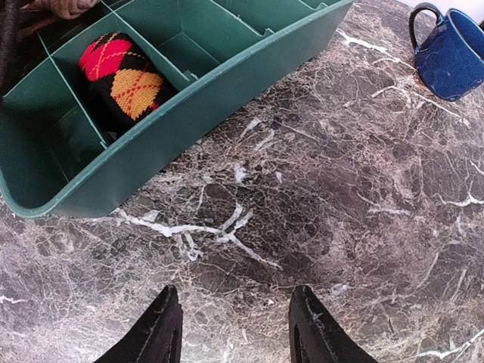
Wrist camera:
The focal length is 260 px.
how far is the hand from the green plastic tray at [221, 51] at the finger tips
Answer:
20.5 cm.
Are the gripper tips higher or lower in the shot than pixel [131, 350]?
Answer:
Higher.
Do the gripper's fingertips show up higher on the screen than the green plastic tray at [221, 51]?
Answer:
No.
